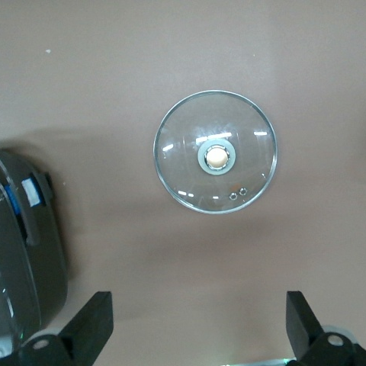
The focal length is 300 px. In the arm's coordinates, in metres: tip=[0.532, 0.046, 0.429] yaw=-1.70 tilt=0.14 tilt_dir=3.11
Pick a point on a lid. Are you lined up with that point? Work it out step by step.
Lid: pixel (215, 151)
Spot straight below the gripper: (210, 169)
Error right in the image ≈ 0.010 m
Error up in the image ≈ 0.036 m
Image right, in the arm's axes = (cos(yaw), sin(yaw)) = (cos(-1.70), sin(-1.70)) = (-0.129, -0.992)
Image up, in the arm's axes = (-sin(yaw), cos(yaw)) = (0.992, -0.129)
Move = error right * image right + error up * image up = 0.010 * (-0.129, -0.992) + 0.036 * (0.992, -0.129) = (0.034, -0.015) m
Target = tip + move = (0.532, 0.046) + (0.034, -0.015) = (0.566, 0.031) m
Distance to move = sqrt(0.034^2 + (-0.015)^2) = 0.037 m
Lined up (within 0.02 m)? 0.037 >= 0.02, so no
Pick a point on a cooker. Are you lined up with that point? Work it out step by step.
Cooker: pixel (12, 251)
Spot straight below the gripper: (210, 169)
Error right in the image ≈ -0.296 m
Error up in the image ≈ -0.091 m
Image right, in the arm's axes = (cos(yaw), sin(yaw)) = (cos(-1.70), sin(-1.70)) = (-0.129, -0.992)
Image up, in the arm's axes = (-sin(yaw), cos(yaw)) = (0.992, -0.129)
Move = error right * image right + error up * image up = -0.296 * (-0.129, -0.992) + (-0.091) * (0.992, -0.129) = (-0.052, 0.305) m
Target = tip + move = (0.532, 0.046) + (-0.052, 0.305) = (0.480, 0.351) m
Distance to move = sqrt((-0.052)^2 + 0.305^2) = 0.309 m
Lined up (within 0.02 m)? 0.309 >= 0.02, so no
